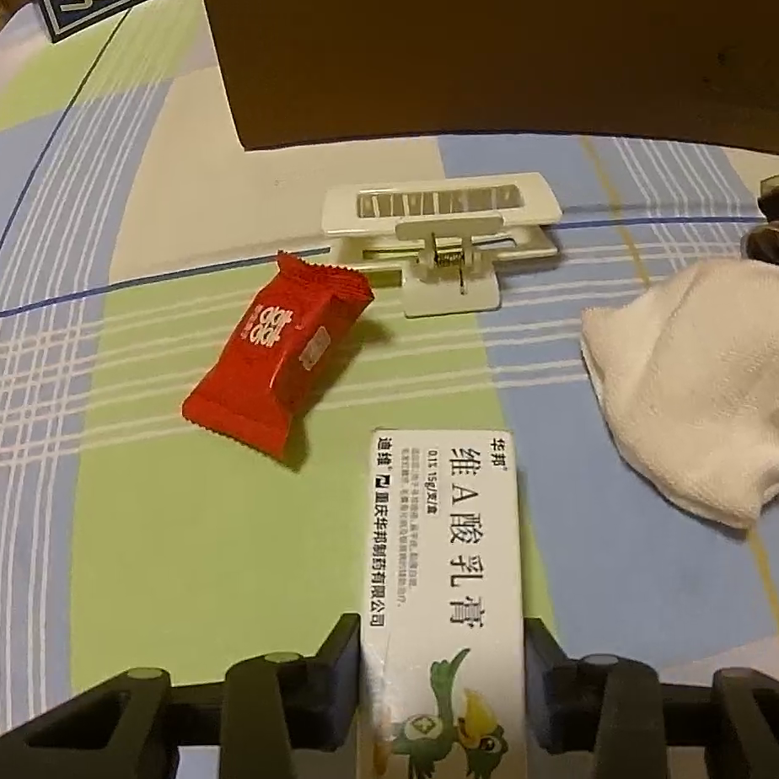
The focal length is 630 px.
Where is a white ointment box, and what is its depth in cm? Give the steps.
Position in the image: (443, 571)
Opposite edges: (361, 616), (523, 616)
Apparent size = 523 - 361 = 162 px
Real size ≈ 3.7 cm
Depth = focal length × real size / apparent size = 630 × 3.7 / 162 = 14.4 cm
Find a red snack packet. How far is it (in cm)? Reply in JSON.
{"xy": [280, 353], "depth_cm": 18.2}
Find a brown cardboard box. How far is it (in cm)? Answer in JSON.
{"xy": [569, 38], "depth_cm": 21.2}
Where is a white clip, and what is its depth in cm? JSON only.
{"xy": [443, 231], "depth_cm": 20.3}
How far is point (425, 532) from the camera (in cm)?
15.1
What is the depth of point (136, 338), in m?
0.213
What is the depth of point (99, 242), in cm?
23.3
